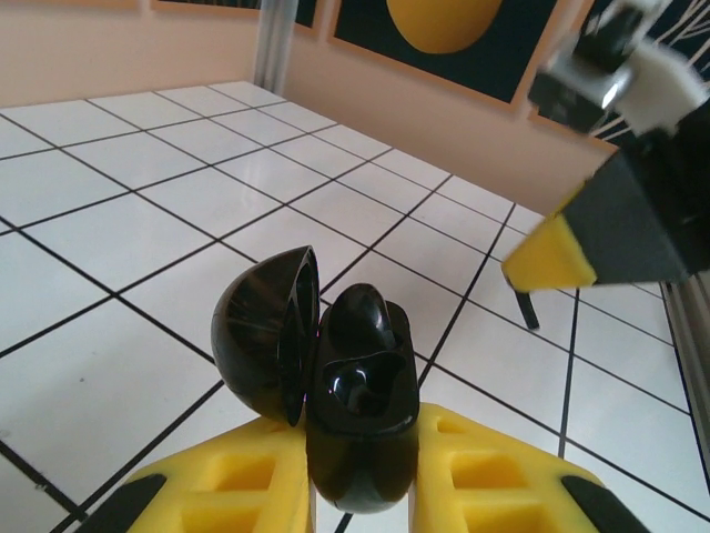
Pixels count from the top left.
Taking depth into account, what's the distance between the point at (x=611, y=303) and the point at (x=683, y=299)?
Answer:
I get 16.8 centimetres.
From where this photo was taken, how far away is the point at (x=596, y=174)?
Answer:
Close to 18.6 centimetres.
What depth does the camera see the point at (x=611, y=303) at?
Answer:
Around 46.3 centimetres.
